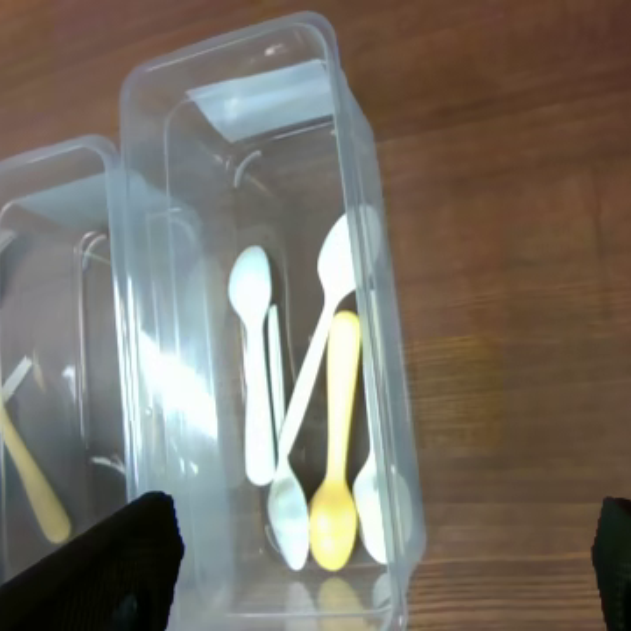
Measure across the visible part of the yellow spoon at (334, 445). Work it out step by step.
Actual size ≈ 15.7 cm
Endpoints: (332, 570), (337, 314)
Size in the image = √((337 − 332)² + (570 − 314)²) = 256 px
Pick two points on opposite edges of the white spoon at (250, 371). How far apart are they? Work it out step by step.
Actual size ≈ 15.6 cm
Endpoints: (248, 248), (253, 482)
Size in the image = √((253 − 248)² + (482 − 248)²) = 234 px
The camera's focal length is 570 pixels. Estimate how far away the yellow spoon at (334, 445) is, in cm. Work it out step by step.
Distance = focal length × actual size ÷ size in the image = 570 × 15.7 ÷ 256 = 35.0 cm
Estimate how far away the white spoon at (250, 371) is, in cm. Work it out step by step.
Distance = focal length × actual size ÷ size in the image = 570 × 15.6 ÷ 234 = 38.0 cm
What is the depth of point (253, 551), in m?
0.367
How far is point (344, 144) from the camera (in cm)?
29.1
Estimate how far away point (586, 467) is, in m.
0.324
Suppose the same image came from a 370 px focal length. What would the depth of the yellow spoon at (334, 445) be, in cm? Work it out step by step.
Distance = focal length × actual size ÷ size in the image = 370 × 15.7 ÷ 256 = 22.7 cm
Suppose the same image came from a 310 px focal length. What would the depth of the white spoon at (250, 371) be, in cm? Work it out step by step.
Distance = focal length × actual size ÷ size in the image = 310 × 15.6 ÷ 234 = 20.7 cm
